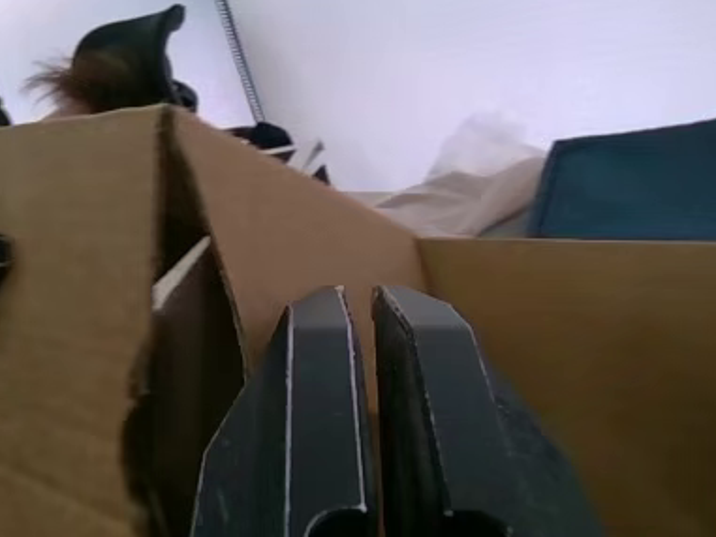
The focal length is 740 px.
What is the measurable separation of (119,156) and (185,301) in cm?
2.2

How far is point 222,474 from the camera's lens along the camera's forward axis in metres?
0.065

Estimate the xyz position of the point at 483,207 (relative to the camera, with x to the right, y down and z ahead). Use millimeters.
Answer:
(91, -45, 549)

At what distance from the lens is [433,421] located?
6.7cm

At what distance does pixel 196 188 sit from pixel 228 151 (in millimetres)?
11

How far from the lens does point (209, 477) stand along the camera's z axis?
0.213 ft

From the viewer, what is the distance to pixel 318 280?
4.55 inches

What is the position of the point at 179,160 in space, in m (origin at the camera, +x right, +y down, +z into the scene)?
(-0.023, -0.014, 0.095)

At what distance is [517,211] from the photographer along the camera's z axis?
53.2cm

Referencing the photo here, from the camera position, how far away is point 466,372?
0.243ft

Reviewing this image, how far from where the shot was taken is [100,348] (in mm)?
100

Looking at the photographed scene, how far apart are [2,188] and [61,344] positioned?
30 mm

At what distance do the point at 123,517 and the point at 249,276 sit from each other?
0.121 ft

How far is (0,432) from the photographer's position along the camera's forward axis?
11.9 centimetres

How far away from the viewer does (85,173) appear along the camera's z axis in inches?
3.99

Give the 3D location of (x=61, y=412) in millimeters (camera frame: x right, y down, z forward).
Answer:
(-45, 22, 107)
